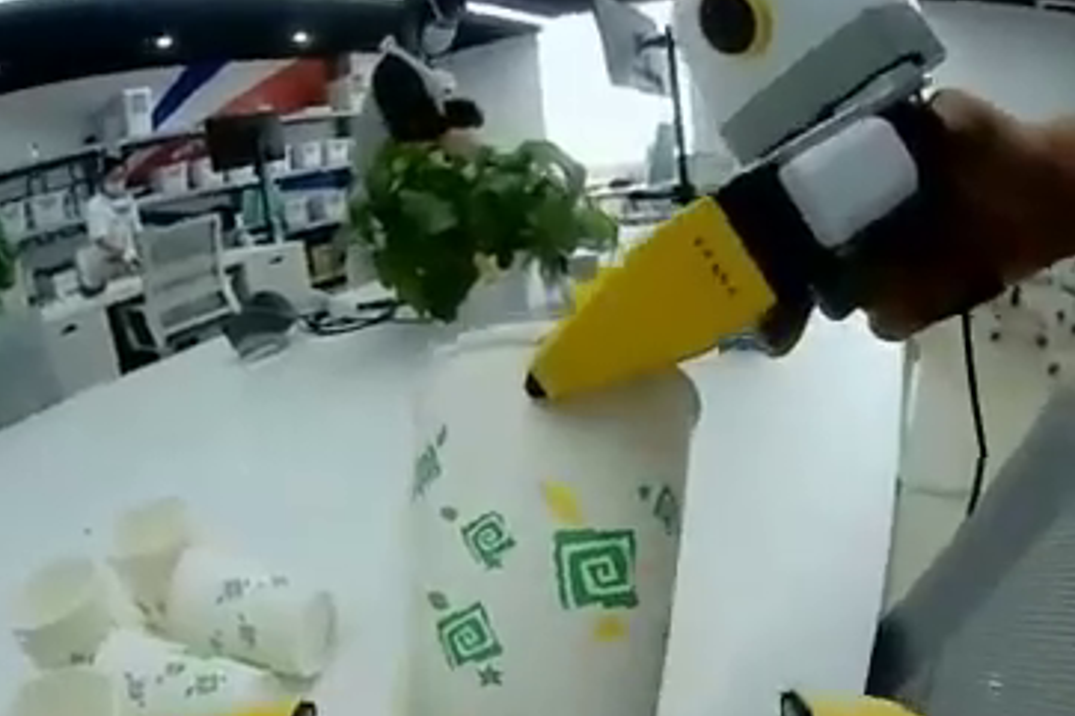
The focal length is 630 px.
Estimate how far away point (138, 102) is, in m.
4.18
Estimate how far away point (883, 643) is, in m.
0.31
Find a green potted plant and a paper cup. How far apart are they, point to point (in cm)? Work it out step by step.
Green potted plant: at (446, 218), depth ≈ 76.0 cm
Paper cup: at (544, 506), depth ≈ 11.6 cm
Gap in the image plane ≈ 28.5 cm
Depth gap = 76.0 - 11.6 = 64.4 cm
Distance = √(gap in the image plane² + depth gap²) = √(28.5² + 64.4²) = 70.4 cm
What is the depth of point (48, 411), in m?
0.86
